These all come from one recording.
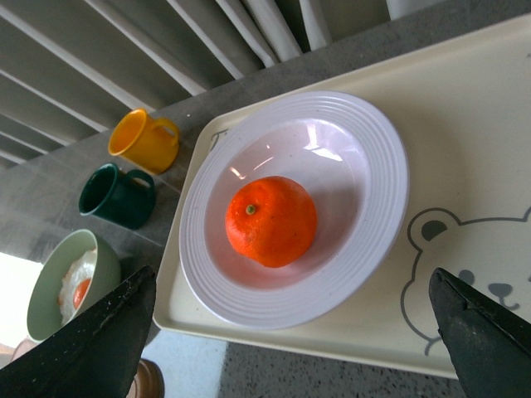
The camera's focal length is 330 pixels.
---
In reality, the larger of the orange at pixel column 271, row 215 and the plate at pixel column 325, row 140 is the plate.
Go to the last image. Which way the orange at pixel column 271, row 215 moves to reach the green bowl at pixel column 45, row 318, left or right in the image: left.
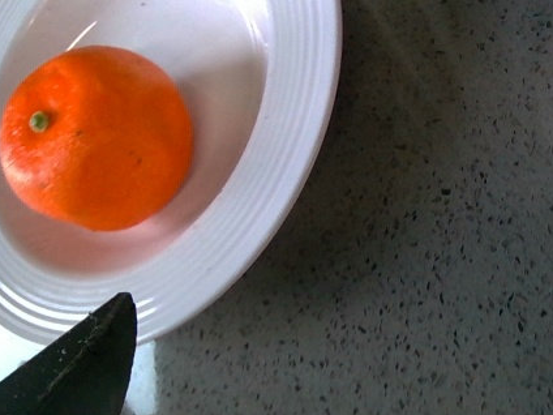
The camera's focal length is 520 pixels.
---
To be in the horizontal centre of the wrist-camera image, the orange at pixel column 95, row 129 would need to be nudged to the right.
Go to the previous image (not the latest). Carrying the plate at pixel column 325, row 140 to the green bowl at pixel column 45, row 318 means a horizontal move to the left in the frame.
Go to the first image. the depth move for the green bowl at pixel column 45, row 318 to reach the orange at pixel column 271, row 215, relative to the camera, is closer
